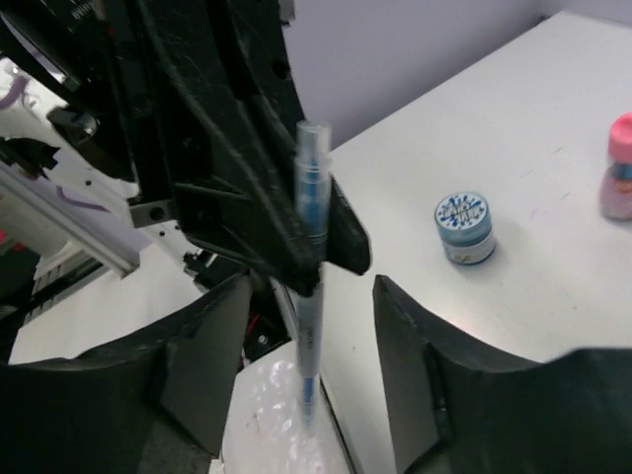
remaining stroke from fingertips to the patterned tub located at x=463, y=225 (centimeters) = 22
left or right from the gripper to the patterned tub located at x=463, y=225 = right
